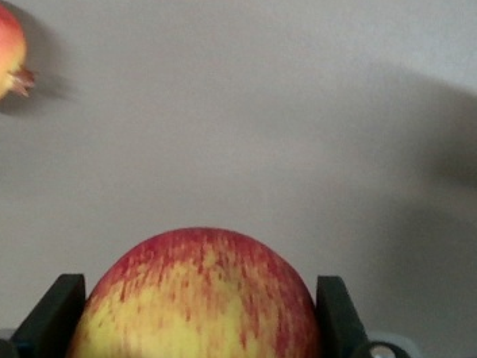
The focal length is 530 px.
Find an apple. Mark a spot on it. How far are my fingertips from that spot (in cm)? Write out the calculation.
Where the fingertips would meet: at (199, 314), depth ≈ 16.4 cm
Apple: at (196, 341), depth ≈ 11.4 cm
Ahead = object depth - fingertip depth = 11.4 - 16.4 = -5.0 cm
Right of the fingertips ≈ 0.2 cm
Down from the fingertips ≈ -1.3 cm
Distance = sqrt(ahead^2 + right^2 + down^2) = sqrt((-5.0)^2 + 0.2^2 + (-1.3)^2) = 5.2 cm
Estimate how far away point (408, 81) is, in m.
0.401
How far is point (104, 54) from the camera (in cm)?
37.3
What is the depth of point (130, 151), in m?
0.389
